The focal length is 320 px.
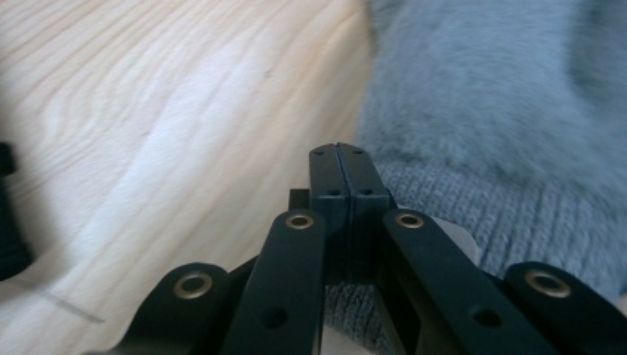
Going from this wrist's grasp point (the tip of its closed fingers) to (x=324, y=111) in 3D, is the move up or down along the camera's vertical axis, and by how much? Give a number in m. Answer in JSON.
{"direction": "up", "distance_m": 0.035}

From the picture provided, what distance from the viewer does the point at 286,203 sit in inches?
5.51

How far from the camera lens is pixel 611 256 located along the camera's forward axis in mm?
85

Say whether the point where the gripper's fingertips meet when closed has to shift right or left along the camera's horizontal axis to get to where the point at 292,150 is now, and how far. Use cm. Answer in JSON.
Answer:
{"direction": "left", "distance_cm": 2.0}

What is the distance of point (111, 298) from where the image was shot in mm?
112

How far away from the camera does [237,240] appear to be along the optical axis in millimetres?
130

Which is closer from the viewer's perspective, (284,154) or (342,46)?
(284,154)

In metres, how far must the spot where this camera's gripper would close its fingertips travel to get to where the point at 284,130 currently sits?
0.052

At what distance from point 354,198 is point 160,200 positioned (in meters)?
0.084

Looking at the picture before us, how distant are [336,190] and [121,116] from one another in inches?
4.02

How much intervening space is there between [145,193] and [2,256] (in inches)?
1.74

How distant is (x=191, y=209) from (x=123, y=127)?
0.044 m

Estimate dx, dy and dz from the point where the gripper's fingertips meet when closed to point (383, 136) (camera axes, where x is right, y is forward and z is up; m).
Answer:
(0.018, 0.017, 0.018)

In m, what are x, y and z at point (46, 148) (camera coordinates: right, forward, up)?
(-0.101, 0.121, 0.011)

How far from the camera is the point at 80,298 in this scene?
0.360ft

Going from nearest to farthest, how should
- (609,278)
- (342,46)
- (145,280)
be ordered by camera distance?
1. (609,278)
2. (145,280)
3. (342,46)

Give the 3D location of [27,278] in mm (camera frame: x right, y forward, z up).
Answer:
(-96, 107, -34)

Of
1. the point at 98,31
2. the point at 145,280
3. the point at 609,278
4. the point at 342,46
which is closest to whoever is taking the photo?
the point at 609,278

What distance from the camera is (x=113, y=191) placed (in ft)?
0.402

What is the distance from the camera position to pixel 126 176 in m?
0.125

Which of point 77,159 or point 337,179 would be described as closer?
point 337,179

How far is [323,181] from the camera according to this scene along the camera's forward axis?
3.51 inches

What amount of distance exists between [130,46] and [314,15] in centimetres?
9.5

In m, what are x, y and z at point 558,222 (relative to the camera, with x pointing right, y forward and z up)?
(0.074, 0.097, -0.014)

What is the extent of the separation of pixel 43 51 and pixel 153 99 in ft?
0.152

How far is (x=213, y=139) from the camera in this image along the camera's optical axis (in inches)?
5.50
